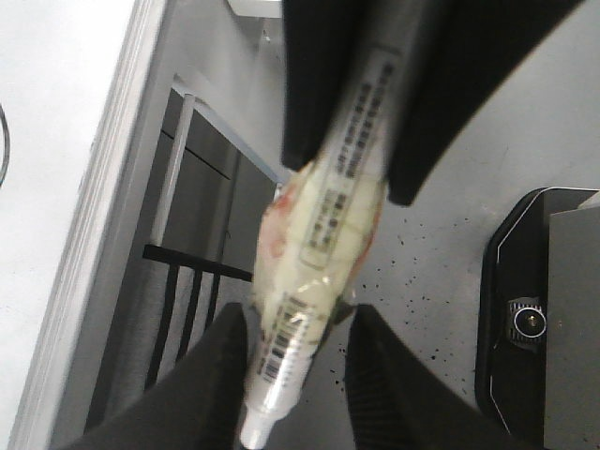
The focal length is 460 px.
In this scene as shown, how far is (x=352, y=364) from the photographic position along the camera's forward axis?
0.105 meters

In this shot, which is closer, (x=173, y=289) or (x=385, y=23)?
(x=385, y=23)

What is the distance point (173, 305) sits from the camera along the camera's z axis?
1.307 feet

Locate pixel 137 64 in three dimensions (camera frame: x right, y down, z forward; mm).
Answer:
(-98, -86, 281)

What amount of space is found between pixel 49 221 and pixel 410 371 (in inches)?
9.00

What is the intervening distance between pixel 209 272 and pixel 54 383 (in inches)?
8.25

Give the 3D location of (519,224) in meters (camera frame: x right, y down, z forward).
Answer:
(0.406, 0.034, 0.863)

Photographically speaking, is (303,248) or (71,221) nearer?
(303,248)

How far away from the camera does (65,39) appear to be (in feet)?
0.847

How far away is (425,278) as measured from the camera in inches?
39.19

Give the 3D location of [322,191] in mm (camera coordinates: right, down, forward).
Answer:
(4, -3, 87)

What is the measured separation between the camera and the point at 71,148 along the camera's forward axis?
259 millimetres

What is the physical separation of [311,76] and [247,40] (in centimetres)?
45.9

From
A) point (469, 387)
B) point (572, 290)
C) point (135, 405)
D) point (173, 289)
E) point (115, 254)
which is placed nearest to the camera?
point (135, 405)

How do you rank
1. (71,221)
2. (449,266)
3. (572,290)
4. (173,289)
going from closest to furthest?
(71,221) → (173,289) → (572,290) → (449,266)

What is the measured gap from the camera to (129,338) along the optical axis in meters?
0.357

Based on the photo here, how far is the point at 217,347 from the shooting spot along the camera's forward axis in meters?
0.087

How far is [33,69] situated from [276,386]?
228 mm

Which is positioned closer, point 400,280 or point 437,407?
point 437,407

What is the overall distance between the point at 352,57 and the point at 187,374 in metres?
0.060

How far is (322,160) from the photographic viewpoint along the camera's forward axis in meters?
0.085

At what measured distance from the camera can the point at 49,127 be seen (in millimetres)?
252
